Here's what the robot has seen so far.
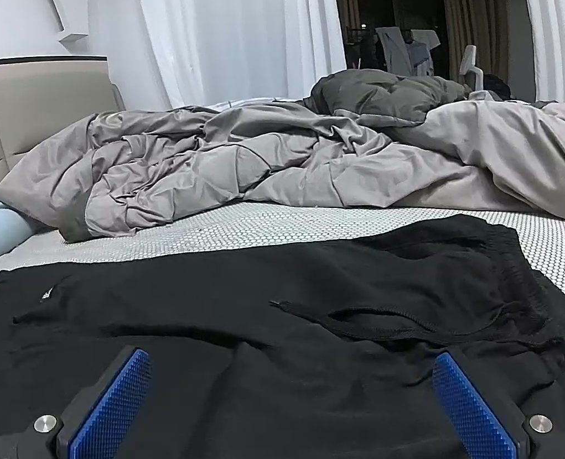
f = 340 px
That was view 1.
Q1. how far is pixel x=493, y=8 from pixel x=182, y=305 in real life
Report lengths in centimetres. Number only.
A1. 479

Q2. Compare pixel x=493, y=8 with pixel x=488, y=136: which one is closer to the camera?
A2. pixel x=488, y=136

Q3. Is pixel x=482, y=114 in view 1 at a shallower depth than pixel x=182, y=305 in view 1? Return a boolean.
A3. false

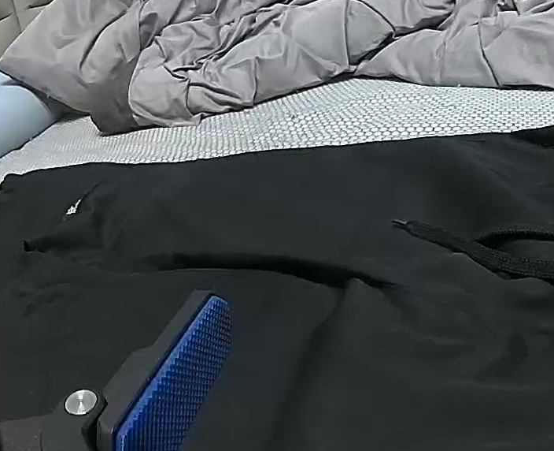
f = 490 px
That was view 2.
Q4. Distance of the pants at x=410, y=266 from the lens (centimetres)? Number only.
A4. 26

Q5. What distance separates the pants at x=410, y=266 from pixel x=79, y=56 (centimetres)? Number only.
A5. 85

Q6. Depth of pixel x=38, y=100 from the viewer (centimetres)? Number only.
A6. 93

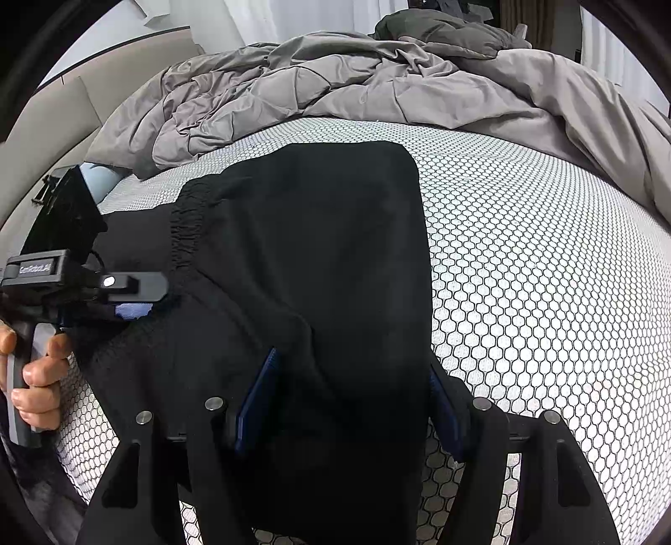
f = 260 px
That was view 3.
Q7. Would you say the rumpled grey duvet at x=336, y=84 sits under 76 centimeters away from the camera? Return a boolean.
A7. true

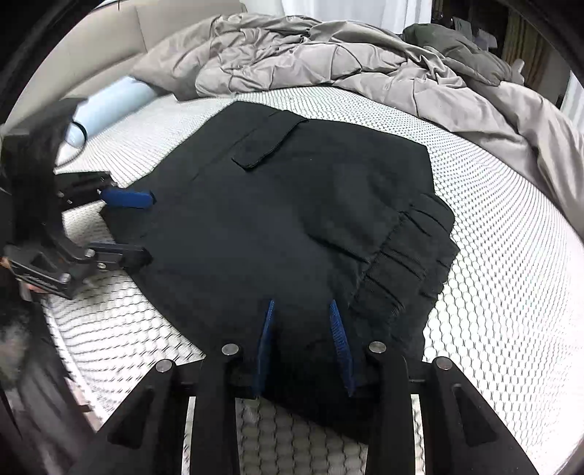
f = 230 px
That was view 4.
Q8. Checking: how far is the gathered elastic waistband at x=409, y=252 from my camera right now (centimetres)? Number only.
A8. 14

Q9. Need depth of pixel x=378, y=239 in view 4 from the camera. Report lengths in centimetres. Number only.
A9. 15

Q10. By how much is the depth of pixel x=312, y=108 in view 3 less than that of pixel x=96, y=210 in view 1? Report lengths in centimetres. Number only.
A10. 25

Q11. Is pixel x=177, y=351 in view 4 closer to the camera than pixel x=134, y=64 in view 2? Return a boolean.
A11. true

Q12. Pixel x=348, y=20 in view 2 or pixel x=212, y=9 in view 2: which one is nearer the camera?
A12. pixel x=348, y=20 in view 2

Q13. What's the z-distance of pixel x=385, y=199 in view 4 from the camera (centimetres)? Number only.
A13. 16

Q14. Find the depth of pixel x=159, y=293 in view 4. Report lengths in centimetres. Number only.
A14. 13

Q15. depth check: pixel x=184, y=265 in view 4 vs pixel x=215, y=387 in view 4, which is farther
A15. pixel x=184, y=265 in view 4

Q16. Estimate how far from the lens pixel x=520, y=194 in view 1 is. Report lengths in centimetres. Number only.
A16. 48

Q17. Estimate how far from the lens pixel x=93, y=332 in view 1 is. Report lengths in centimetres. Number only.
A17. 30

